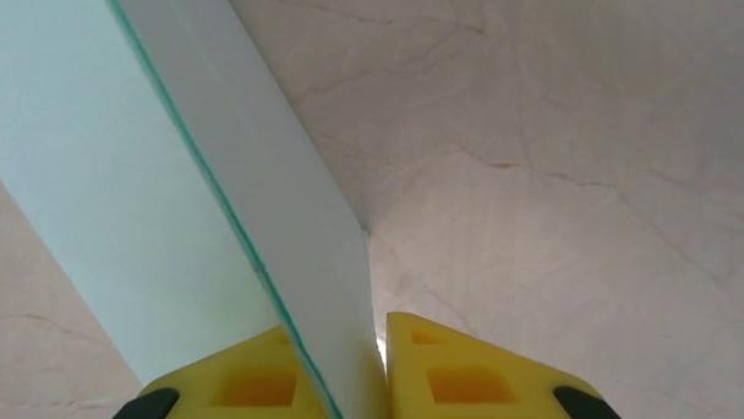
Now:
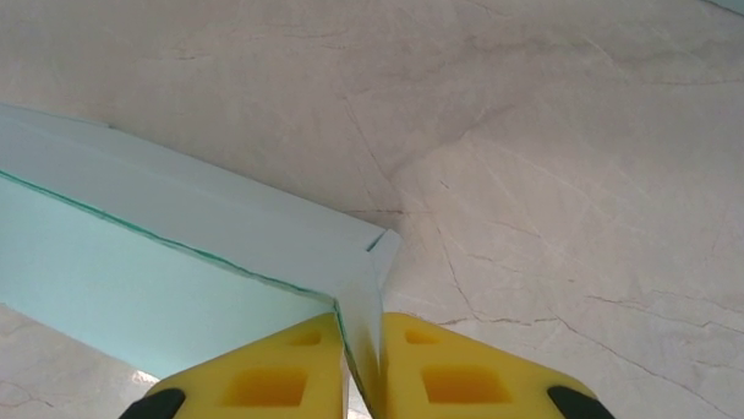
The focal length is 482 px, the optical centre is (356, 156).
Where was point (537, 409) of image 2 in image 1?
on the gripper
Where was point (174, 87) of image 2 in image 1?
out of view
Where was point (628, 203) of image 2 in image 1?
[724, 82]
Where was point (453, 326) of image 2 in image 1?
[503, 170]
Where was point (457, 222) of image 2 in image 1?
[539, 58]
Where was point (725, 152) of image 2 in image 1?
out of view
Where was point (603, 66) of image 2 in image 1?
out of view
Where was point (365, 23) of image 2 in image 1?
out of view
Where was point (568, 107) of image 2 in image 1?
out of view
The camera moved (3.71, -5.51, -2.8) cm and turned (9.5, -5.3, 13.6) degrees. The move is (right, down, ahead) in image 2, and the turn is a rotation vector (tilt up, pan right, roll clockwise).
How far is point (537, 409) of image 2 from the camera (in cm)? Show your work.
In image 1: it moves with the camera, so can't triangulate
Depth by eye ≈ 5.8 cm
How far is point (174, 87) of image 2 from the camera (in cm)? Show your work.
In image 1: out of view, so can't triangulate
Depth by eye ≈ 23.2 cm
